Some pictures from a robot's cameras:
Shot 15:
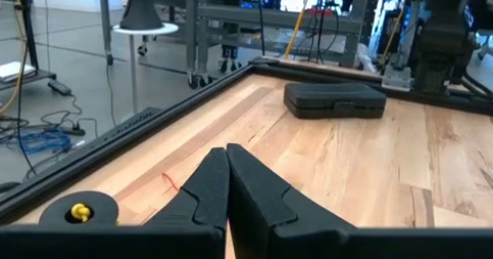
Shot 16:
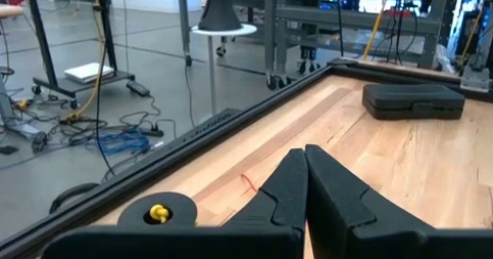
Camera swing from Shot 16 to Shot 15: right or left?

right

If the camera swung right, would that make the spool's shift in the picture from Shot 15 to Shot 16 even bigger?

no

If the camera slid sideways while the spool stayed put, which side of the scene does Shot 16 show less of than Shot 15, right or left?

right

